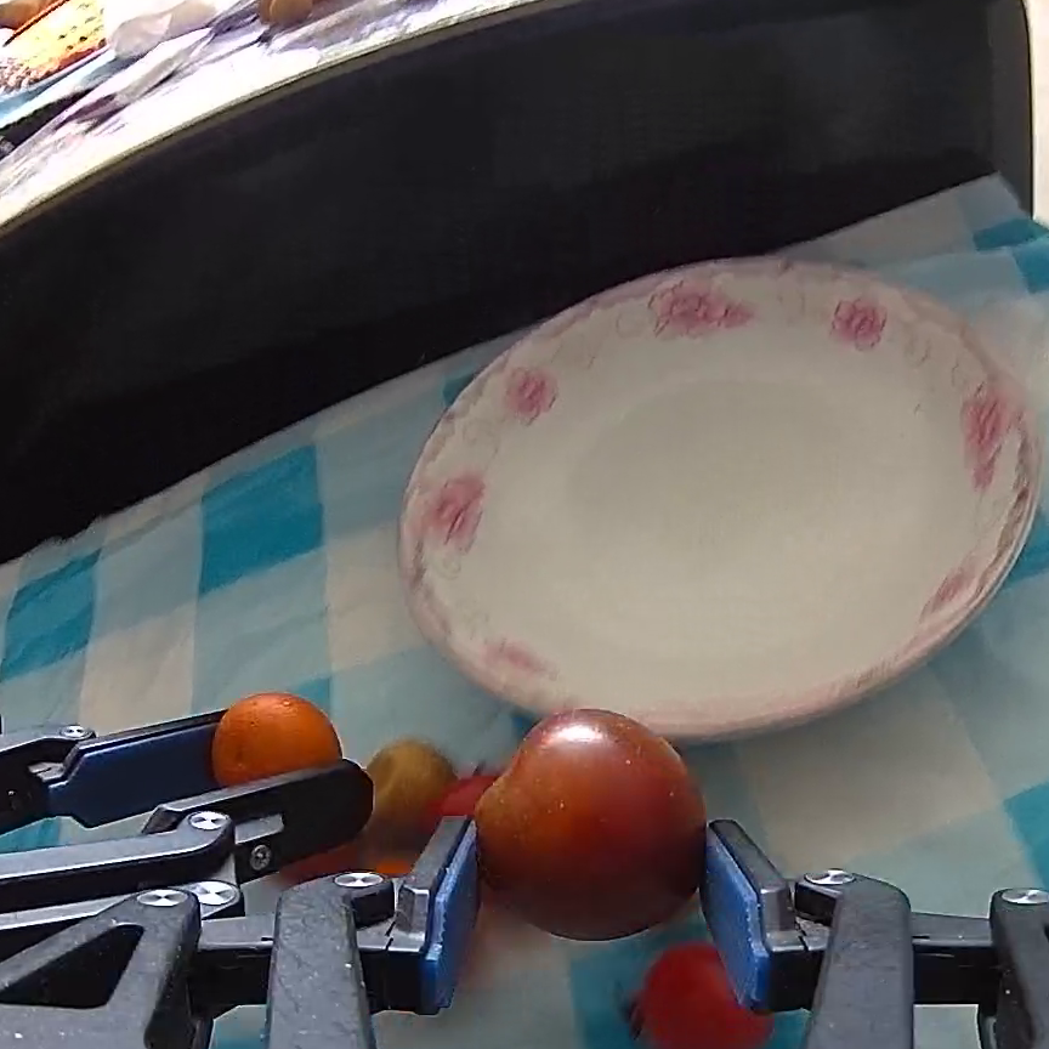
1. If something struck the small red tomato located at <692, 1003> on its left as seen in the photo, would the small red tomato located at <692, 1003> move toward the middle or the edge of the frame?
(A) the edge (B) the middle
A
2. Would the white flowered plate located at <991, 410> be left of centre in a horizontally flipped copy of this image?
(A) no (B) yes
B
